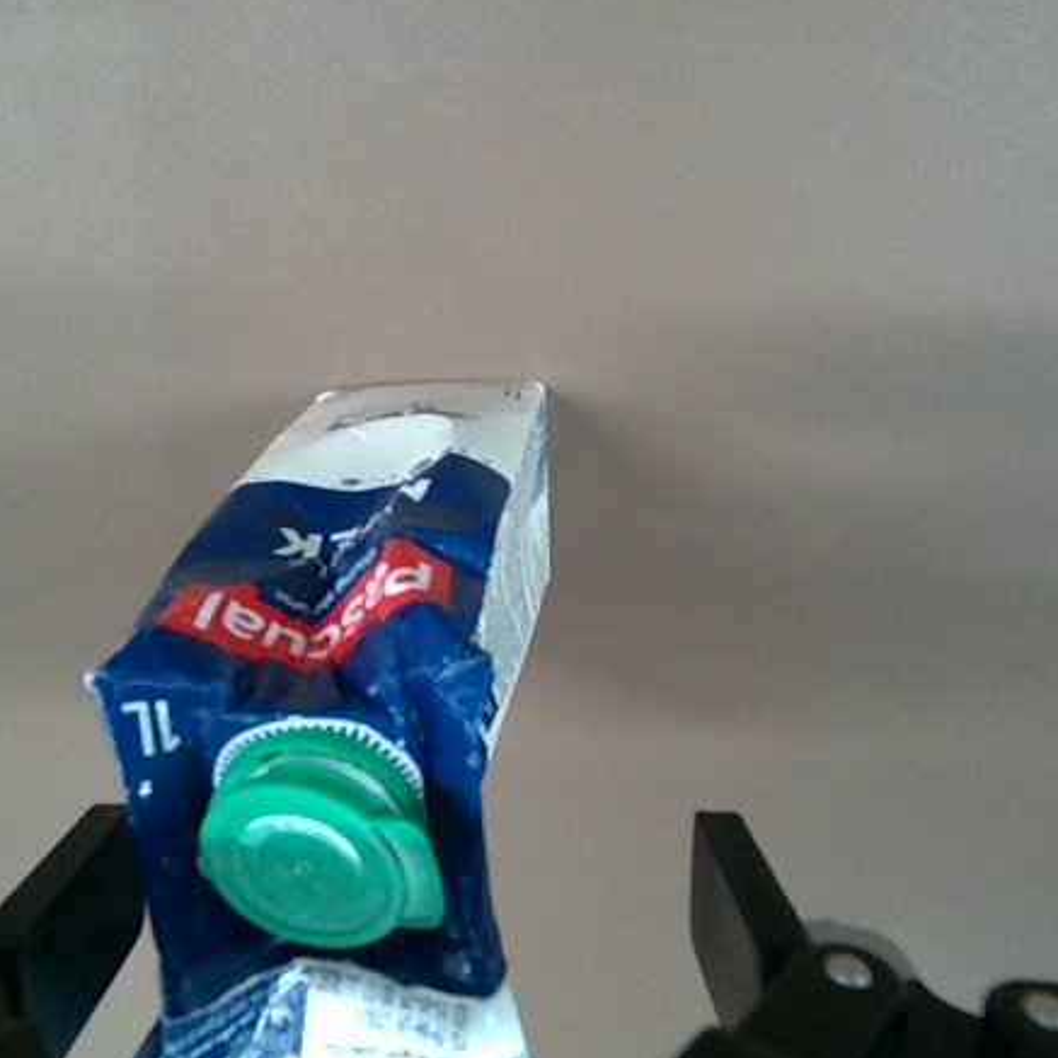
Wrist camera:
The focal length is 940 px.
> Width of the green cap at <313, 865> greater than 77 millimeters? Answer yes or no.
No
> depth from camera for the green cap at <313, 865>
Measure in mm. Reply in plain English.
The z-distance from the camera to the green cap at <313, 865> is 126 millimeters.
